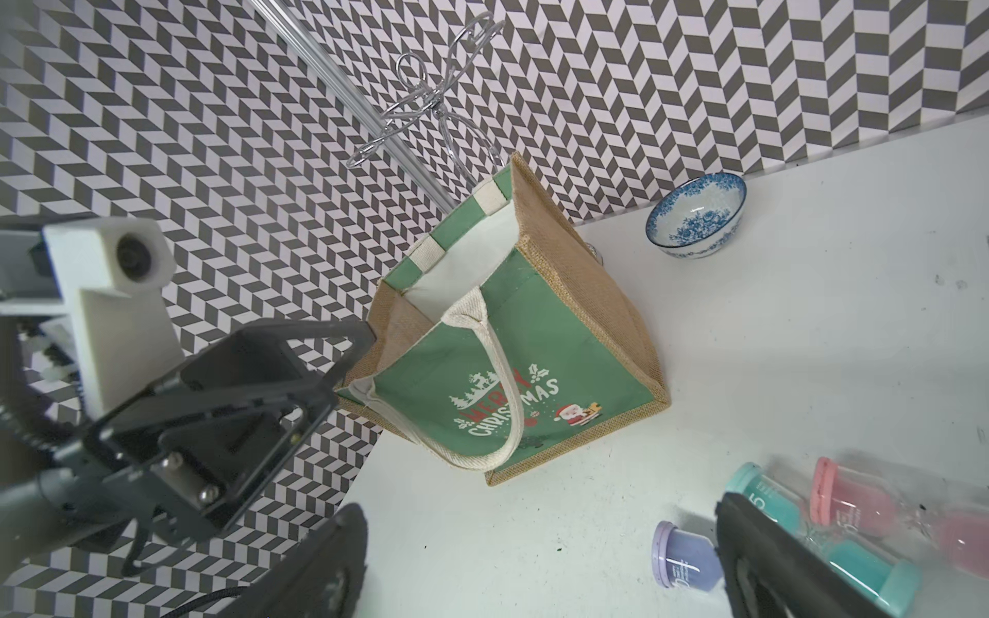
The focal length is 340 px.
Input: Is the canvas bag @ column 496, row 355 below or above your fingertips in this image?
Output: Above.
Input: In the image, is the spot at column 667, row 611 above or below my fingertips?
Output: Below.
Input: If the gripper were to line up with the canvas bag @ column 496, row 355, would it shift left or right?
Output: left
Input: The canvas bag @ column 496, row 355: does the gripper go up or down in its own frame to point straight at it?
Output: Down.
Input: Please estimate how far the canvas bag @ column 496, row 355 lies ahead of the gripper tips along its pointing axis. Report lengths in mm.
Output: 169 mm.
